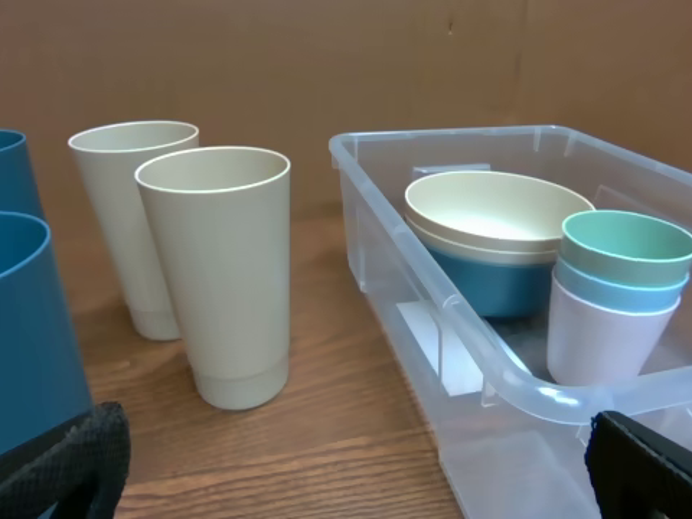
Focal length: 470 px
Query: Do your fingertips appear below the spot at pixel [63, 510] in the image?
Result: No.
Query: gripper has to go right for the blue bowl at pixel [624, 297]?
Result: Yes.
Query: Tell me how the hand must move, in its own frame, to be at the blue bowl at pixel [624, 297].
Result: 0.156m to the right; 0.069m down; 0.168m forward.
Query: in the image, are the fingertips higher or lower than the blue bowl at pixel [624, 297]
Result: Lower.
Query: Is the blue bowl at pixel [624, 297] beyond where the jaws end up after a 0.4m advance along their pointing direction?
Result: No.
